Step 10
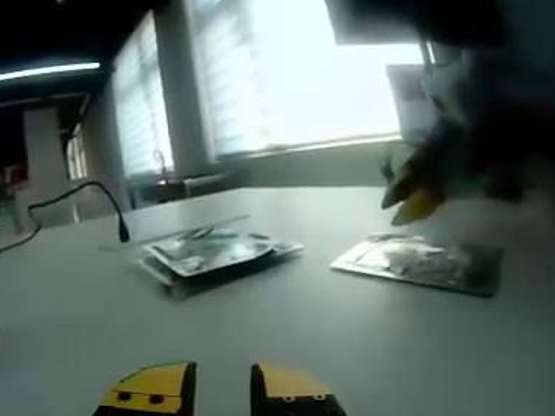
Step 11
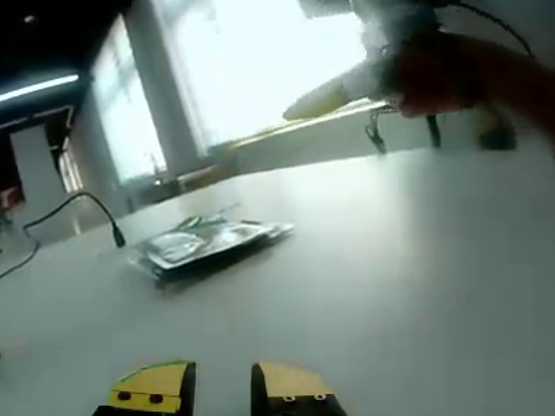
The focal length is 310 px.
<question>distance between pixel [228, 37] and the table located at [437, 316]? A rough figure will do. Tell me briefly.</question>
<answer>Just about 6 feet.</answer>
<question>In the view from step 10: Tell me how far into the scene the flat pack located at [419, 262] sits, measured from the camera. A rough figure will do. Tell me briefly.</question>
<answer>Somewhere near 1 foot.</answer>
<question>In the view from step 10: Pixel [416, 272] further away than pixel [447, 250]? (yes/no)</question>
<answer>no</answer>
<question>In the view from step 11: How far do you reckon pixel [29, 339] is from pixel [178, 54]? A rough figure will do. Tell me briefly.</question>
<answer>roughly 7 feet</answer>
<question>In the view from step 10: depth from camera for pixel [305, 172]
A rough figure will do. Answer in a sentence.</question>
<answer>I'd estimate 6 feet.</answer>
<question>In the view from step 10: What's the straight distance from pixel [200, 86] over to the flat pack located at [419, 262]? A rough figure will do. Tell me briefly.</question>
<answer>About 7 feet.</answer>
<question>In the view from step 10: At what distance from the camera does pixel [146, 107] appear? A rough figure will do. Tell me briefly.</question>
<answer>10 feet or so.</answer>
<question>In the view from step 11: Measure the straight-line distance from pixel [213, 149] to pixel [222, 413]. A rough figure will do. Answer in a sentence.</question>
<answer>My estimate is 7 feet.</answer>
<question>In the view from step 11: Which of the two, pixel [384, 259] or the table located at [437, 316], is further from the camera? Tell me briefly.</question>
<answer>pixel [384, 259]</answer>
